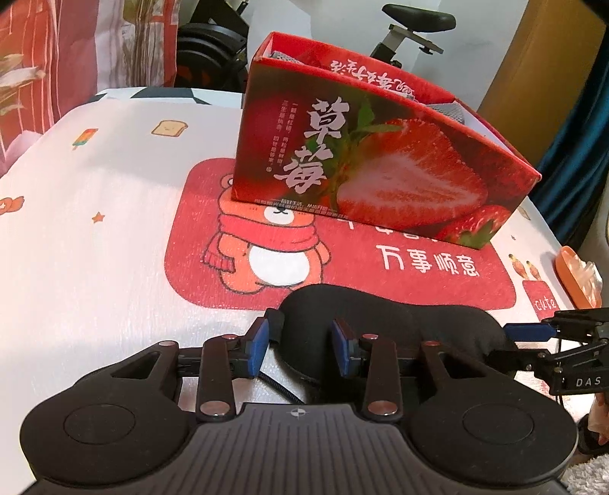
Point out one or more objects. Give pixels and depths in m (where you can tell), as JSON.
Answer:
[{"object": "tablecloth", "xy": [95, 247], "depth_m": 0.180}, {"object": "thin black cable", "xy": [278, 388]}, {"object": "strawberry box", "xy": [380, 167], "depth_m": 0.224}]

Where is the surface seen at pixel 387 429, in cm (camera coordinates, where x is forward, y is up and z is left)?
(5.2, -3.8, -1.9)

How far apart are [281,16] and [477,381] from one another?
1.057m

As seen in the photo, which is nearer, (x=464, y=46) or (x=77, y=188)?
(x=77, y=188)

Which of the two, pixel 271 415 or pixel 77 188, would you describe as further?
pixel 77 188

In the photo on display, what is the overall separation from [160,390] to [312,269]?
170mm

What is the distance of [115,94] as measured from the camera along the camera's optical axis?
0.361m

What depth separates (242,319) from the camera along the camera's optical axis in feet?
0.598

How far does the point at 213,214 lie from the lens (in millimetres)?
234

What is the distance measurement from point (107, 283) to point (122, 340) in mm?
46

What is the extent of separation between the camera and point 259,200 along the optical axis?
251 millimetres

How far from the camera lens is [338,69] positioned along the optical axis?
339 mm

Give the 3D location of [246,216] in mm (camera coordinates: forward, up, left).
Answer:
(242, 35, 45)

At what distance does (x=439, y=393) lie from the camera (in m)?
0.059

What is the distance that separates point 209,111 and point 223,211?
216 mm

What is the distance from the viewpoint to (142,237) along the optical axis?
0.653ft

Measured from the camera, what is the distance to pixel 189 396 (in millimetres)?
136

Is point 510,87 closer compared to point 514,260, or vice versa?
point 514,260
